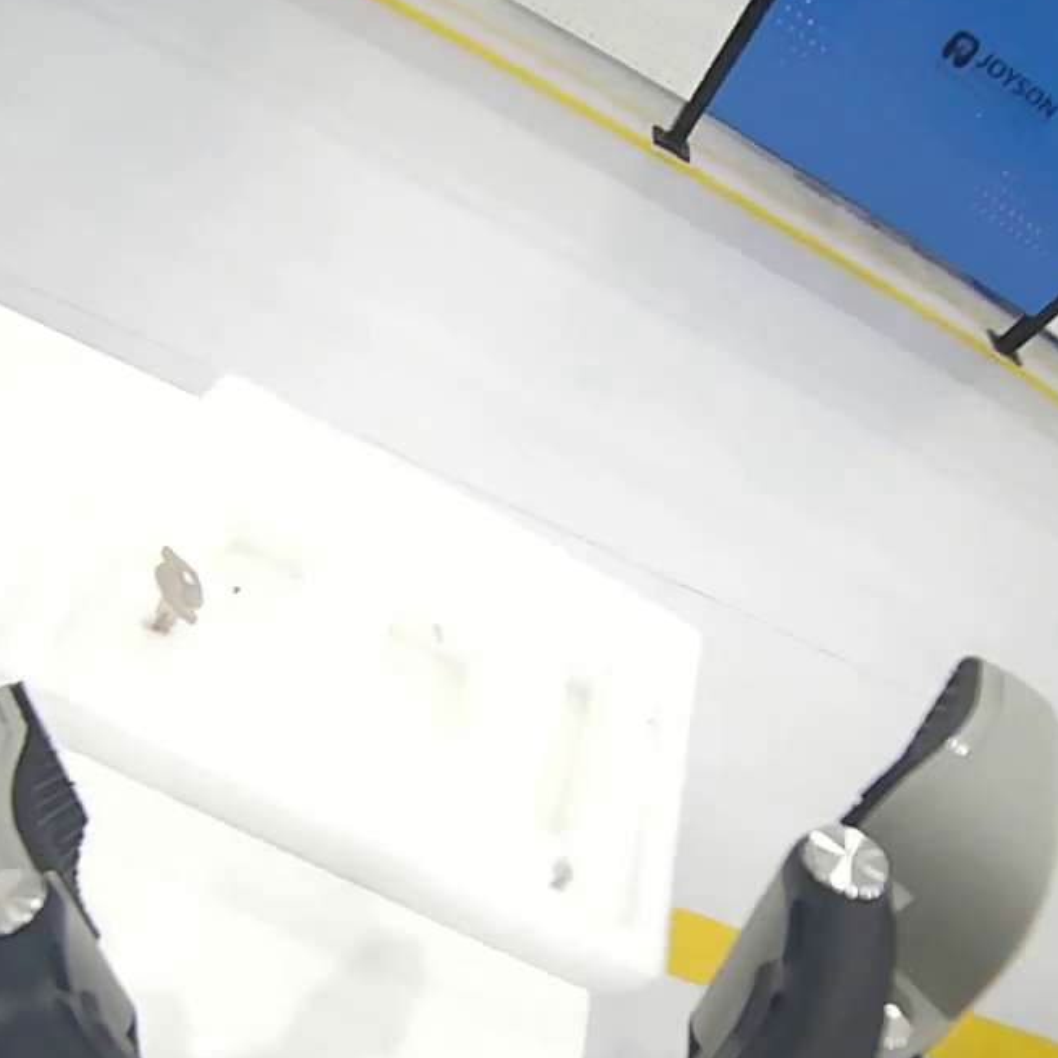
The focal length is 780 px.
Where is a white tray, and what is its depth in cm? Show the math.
Position in the image: (420, 759)
Opposite edges: (88, 531), (677, 829)
Span in the image = √((677 - 88)² + (829 - 531)²) = 660 px
True span ≈ 30.1 cm
Distance = focal length × true span / span in the image = 780 × 30.1 / 660 = 35.6 cm
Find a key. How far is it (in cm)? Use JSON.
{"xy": [172, 587], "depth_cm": 31.6}
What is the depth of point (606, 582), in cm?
42.3
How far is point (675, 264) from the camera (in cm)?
202.5
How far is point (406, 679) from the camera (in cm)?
36.0
